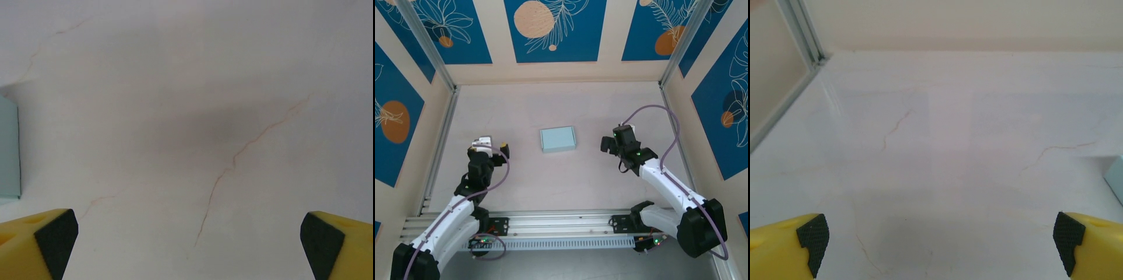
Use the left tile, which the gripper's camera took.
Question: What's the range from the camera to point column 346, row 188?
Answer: 200 millimeters

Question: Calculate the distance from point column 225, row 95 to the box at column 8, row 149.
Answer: 221 millimeters

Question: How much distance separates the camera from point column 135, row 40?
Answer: 263 millimeters

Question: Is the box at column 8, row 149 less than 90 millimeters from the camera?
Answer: no

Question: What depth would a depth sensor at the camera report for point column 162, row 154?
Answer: 223 millimeters

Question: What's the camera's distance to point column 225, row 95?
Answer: 235 millimeters

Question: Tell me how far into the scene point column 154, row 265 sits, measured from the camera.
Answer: 195 millimeters

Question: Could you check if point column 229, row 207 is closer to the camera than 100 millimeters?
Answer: no

